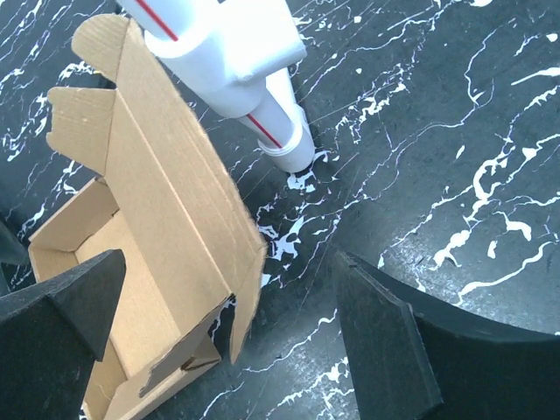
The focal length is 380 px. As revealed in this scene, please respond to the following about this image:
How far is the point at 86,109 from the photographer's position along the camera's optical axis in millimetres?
269

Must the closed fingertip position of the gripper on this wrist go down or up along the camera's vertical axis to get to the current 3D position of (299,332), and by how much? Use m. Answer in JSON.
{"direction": "down", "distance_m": 0.071}

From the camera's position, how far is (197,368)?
268mm

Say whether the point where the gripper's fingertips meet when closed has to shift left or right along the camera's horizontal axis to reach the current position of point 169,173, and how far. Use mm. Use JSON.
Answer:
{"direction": "left", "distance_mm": 44}

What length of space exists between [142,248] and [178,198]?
8.9 centimetres

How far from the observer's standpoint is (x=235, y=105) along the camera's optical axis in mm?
192

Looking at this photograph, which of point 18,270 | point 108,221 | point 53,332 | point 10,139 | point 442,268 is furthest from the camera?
point 10,139

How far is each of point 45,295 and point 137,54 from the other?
180 mm

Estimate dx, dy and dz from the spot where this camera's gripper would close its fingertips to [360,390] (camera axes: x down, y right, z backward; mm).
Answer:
(37, 46, 29)

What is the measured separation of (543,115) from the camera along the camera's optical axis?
0.858 ft

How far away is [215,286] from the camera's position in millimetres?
202

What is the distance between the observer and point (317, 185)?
30.3cm

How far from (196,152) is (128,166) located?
0.333ft

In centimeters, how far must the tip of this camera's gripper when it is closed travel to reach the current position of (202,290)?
7.7

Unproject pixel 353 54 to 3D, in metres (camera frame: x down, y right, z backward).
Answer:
(-0.128, 0.060, -0.319)

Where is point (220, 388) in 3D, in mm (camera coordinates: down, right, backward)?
(140, -47, -291)

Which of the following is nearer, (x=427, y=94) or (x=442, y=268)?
(x=442, y=268)

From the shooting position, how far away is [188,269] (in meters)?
0.225

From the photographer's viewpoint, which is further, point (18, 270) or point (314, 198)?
point (18, 270)

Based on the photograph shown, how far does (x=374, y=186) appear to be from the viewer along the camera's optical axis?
11.33 inches

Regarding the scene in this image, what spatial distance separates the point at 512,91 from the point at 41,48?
1.760 feet

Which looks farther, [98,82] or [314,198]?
[98,82]

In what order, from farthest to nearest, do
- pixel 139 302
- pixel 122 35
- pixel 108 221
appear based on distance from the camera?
pixel 108 221
pixel 139 302
pixel 122 35

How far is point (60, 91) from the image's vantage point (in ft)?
0.854

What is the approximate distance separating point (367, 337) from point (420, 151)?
202 millimetres

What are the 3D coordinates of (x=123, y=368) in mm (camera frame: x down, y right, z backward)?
(141, -138, -321)

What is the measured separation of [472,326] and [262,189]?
25.3cm
